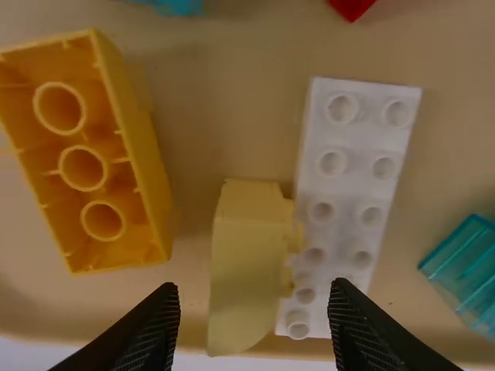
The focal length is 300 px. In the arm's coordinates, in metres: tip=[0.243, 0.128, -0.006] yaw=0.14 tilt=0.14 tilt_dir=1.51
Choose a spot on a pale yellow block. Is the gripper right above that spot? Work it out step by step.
Pale yellow block: pixel (246, 263)
Going straight down, the gripper lands at: (255, 297)
Error right in the image: about -0.003 m
Error up in the image: about 0.016 m
Image right, in the arm's axes = (cos(yaw), sin(yaw)) = (cos(0.14), sin(0.14)) = (0.990, 0.140)
Image up, in the arm's axes = (-sin(yaw), cos(yaw)) = (-0.140, 0.990)
Move = error right * image right + error up * image up = -0.003 * (0.990, 0.140) + 0.016 * (-0.140, 0.990) = (-0.005, 0.015) m
New position = tip + move = (0.243, 0.128) + (-0.005, 0.015) = (0.238, 0.143) m
Length of the move = sqrt((-0.005)^2 + 0.015^2) = 0.016 m
Lined up (within 0.02 m)? 0.016 < 0.02, so yes
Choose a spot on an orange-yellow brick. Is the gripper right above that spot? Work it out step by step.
Orange-yellow brick: pixel (147, 166)
Going straight down, the gripper lands at: (255, 297)
Error right in the image: about -0.032 m
Error up in the image: about 0.040 m
Image right, in the arm's axes = (cos(yaw), sin(yaw)) = (cos(0.14), sin(0.14)) = (0.990, 0.140)
Image up, in the arm's axes = (-sin(yaw), cos(yaw)) = (-0.140, 0.990)
Move = error right * image right + error up * image up = -0.032 * (0.990, 0.140) + 0.040 * (-0.140, 0.990) = (-0.037, 0.035) m
New position = tip + move = (0.243, 0.128) + (-0.037, 0.035) = (0.206, 0.163) m
Length of the move = sqrt((-0.037)^2 + 0.035^2) = 0.051 m
Lined up (within 0.02 m)? 0.051 >= 0.02, so no
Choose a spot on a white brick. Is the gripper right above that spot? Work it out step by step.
White brick: pixel (352, 155)
Going straight down, the gripper lands at: (255, 297)
Error right in the image: about 0.033 m
Error up in the image: about 0.041 m
Image right, in the arm's axes = (cos(yaw), sin(yaw)) = (cos(0.14), sin(0.14)) = (0.990, 0.140)
Image up, in the arm's axes = (-sin(yaw), cos(yaw)) = (-0.140, 0.990)
Move = error right * image right + error up * image up = 0.033 * (0.990, 0.140) + 0.041 * (-0.140, 0.990) = (0.027, 0.045) m
New position = tip + move = (0.243, 0.128) + (0.027, 0.045) = (0.270, 0.173) m
Length of the move = sqrt(0.027^2 + 0.045^2) = 0.052 m
Lined up (within 0.02 m)? 0.052 >= 0.02, so no
